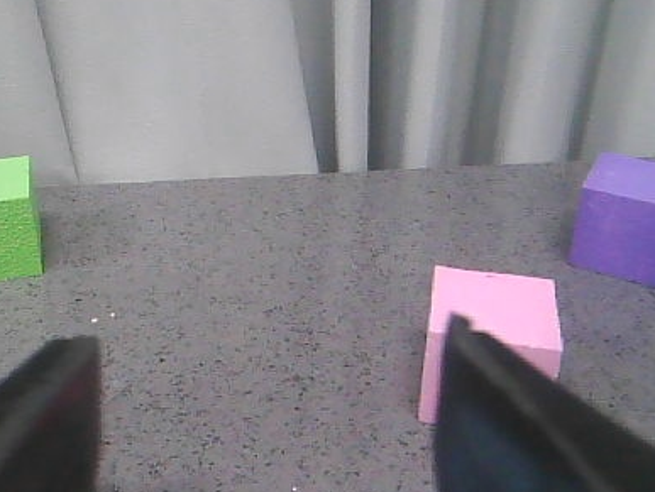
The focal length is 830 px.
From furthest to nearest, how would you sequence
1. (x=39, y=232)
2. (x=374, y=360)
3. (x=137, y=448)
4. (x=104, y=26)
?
(x=104, y=26), (x=39, y=232), (x=374, y=360), (x=137, y=448)

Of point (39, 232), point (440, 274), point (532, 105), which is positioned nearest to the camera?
point (440, 274)

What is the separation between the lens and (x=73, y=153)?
650mm

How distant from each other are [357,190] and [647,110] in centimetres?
26.1

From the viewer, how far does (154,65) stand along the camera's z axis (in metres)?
0.623

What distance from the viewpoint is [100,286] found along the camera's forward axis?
1.761 feet

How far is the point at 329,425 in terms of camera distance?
1.442 ft

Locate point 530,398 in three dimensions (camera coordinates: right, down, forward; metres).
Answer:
(0.022, 0.017, 0.095)

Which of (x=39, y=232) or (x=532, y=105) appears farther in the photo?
(x=532, y=105)

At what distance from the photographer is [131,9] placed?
601 millimetres

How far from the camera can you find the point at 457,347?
4.34 inches

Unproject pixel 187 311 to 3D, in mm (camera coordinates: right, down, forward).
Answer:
(-88, 41, 517)

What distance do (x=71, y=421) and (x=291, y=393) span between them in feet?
1.197

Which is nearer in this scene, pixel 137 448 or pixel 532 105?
pixel 137 448

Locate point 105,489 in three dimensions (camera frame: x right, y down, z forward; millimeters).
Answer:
(-106, 116, 398)

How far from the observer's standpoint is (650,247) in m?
0.543

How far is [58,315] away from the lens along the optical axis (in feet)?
1.672

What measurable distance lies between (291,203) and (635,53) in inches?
12.35

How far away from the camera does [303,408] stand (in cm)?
45.0

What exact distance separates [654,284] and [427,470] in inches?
8.97

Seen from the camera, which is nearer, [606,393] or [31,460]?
[31,460]

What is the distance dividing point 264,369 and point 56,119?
281mm

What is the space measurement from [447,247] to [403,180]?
104 mm
